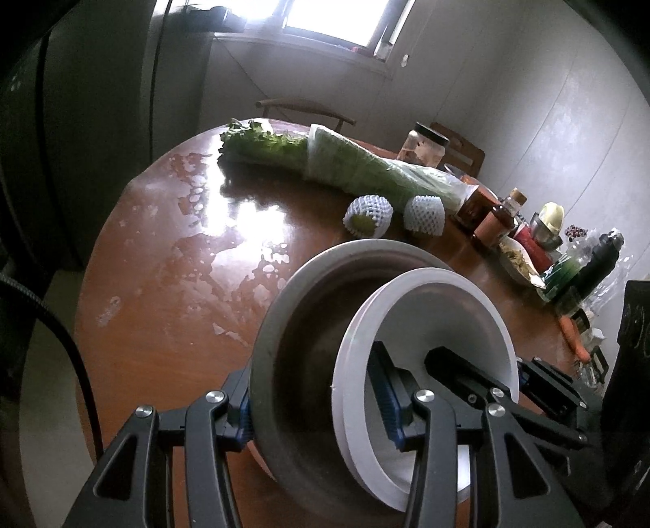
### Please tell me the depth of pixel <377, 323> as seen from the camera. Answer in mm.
86 mm

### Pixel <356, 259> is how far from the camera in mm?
121 mm

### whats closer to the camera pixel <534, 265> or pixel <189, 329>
pixel <189, 329>

